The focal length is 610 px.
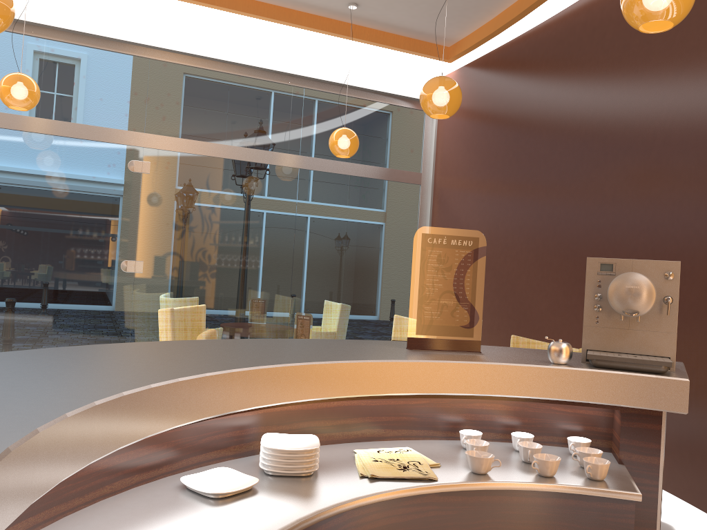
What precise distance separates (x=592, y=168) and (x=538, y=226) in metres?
0.80

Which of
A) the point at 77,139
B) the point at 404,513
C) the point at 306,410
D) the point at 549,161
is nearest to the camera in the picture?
the point at 404,513

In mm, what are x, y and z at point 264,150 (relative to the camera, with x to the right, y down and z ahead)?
(-967, -1244, 6624)

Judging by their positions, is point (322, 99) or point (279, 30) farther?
point (322, 99)

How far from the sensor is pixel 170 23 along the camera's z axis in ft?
20.2

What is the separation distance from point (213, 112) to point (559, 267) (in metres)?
3.80

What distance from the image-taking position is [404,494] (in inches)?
58.6

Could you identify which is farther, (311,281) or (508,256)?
(311,281)

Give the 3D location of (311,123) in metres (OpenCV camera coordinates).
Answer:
(-0.47, -1.58, 6.83)

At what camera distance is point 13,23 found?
5.67 metres

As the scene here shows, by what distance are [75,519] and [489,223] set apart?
18.0 ft

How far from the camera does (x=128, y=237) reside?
6.08 m

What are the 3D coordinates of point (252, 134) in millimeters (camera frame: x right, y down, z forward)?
(-1086, -1405, 6573)

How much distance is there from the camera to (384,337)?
7206 mm

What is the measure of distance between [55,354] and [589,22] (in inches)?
196

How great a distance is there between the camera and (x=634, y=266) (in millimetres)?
1926

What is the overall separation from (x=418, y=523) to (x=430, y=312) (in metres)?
0.72

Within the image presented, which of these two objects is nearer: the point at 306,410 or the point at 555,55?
the point at 306,410

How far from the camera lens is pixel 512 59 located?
19.9 feet

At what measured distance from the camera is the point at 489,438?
200 centimetres

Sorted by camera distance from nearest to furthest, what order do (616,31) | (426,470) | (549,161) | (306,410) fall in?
(426,470) → (306,410) → (616,31) → (549,161)

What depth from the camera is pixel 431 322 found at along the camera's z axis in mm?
2058

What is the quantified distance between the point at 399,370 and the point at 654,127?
340 centimetres
